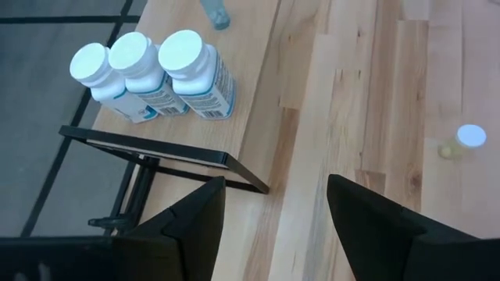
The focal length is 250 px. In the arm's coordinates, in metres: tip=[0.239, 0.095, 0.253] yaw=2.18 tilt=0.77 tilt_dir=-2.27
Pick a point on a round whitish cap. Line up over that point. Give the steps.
Round whitish cap: at (181, 51)
Spot straight below the gripper: (308, 228)
Offset right in the picture ≈ -0.074 m
Offset up in the picture ≈ 0.119 m
Picture right, in the arm's axes = (cos(yaw), sin(yaw)) = (cos(2.18), sin(2.18)) = (-0.572, 0.820)
Picture up, in the arm's axes = (-sin(yaw), cos(yaw)) = (-0.820, -0.572)
Move = offset right * picture right + offset up * picture up = -0.074 * (-0.572, 0.820) + 0.119 * (-0.820, -0.572) = (-0.055, -0.129) m
Target = tip + move = (0.239, 0.095) + (-0.055, -0.129) = (0.184, -0.034) m
Distance to move = sqrt((-0.055)^2 + (-0.129)^2) = 0.140 m
Lined up to begin with (within 0.02 m)? 0.140 >= 0.02, so no
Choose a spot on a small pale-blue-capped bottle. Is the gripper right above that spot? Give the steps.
Small pale-blue-capped bottle: at (219, 14)
Spot straight below the gripper: (308, 228)
Offset right in the picture ≈ -0.071 m
Offset up in the picture ≈ 0.226 m
Picture right, in the arm's axes = (cos(yaw), sin(yaw)) = (cos(2.18), sin(2.18)) = (-0.572, 0.820)
Picture up, in the arm's axes = (-sin(yaw), cos(yaw)) = (-0.820, -0.572)
Move = offset right * picture right + offset up * picture up = -0.071 * (-0.572, 0.820) + 0.226 * (-0.820, -0.572) = (-0.145, -0.187) m
Target = tip + move = (0.239, 0.095) + (-0.145, -0.187) = (0.094, -0.092) m
Distance to move = sqrt((-0.145)^2 + (-0.187)^2) = 0.237 m
Lined up (within 0.02 m)? 0.237 >= 0.02, so no
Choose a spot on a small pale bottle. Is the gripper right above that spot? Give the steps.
Small pale bottle: at (469, 140)
Spot straight below the gripper: (308, 228)
Offset right in the picture ≈ 0.188 m
Offset up in the picture ≈ 0.084 m
Picture right, in the arm's axes = (cos(yaw), sin(yaw)) = (cos(2.18), sin(2.18)) = (-0.572, 0.820)
Picture up, in the arm's axes = (-sin(yaw), cos(yaw)) = (-0.820, -0.572)
Move = offset right * picture right + offset up * picture up = 0.188 * (-0.572, 0.820) + 0.084 * (-0.820, -0.572) = (-0.176, 0.106) m
Target = tip + move = (0.239, 0.095) + (-0.176, 0.106) = (0.063, 0.201) m
Distance to move = sqrt((-0.176)^2 + 0.106^2) = 0.205 m
Lined up (within 0.02 m)? 0.205 >= 0.02, so no
